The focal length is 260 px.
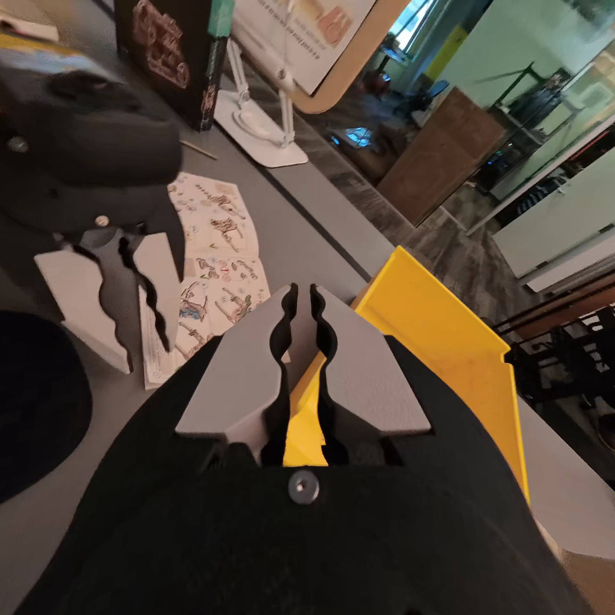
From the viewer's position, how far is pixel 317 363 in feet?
0.77

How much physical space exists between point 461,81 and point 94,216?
23.141 feet

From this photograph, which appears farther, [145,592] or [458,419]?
[458,419]

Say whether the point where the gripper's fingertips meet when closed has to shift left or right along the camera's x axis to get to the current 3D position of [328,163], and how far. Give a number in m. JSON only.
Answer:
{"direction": "right", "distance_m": 0.203}

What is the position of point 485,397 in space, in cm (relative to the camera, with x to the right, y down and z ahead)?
(22.0, 11.2, 31.9)

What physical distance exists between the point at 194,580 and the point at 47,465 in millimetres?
193

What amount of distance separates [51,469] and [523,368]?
101.38 inches

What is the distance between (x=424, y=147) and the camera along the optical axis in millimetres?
2281

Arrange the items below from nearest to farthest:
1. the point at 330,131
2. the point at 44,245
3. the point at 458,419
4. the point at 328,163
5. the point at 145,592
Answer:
the point at 145,592 → the point at 458,419 → the point at 44,245 → the point at 328,163 → the point at 330,131

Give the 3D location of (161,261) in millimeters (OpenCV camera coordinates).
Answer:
(-105, -33, 185)

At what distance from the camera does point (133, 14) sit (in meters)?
0.38

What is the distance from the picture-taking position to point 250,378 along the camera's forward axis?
7.8cm

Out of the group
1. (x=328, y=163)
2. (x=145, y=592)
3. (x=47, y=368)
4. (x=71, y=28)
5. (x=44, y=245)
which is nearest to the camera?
(x=145, y=592)

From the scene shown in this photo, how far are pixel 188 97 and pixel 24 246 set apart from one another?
0.41 m

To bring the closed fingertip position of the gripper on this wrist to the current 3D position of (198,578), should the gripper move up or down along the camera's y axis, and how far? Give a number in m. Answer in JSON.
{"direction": "down", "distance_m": 0.055}

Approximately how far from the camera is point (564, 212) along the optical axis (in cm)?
324.6

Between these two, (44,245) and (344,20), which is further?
(344,20)

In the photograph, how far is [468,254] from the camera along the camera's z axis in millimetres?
3052

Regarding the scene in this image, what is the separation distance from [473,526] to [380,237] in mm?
573

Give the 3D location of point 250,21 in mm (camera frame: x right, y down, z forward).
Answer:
(-84, -417, 377)

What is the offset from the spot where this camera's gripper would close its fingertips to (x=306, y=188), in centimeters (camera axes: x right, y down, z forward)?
(-0.1, -22.7, 36.7)

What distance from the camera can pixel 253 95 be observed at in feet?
8.16

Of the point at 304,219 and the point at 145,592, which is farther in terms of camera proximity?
the point at 304,219

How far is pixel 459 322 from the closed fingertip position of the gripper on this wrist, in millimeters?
309

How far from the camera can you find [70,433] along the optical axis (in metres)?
0.17

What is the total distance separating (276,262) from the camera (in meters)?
0.37

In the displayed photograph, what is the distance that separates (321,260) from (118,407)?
0.32 meters
